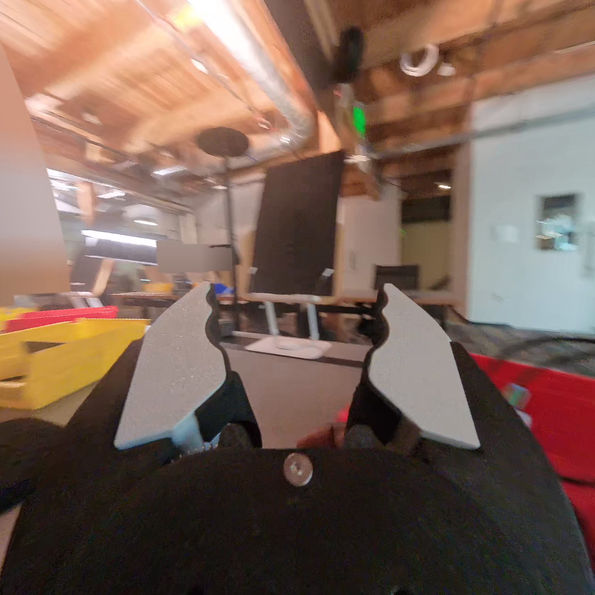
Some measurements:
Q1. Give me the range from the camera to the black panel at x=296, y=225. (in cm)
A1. around 74.4 centimeters

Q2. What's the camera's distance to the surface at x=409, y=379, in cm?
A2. around 7.3 centimeters

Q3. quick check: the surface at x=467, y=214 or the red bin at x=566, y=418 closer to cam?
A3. the red bin at x=566, y=418

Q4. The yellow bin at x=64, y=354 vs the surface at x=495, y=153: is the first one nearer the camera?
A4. yep

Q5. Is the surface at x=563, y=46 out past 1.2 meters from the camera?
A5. yep

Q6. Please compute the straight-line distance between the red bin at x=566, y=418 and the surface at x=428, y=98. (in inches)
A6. around 180.9 inches

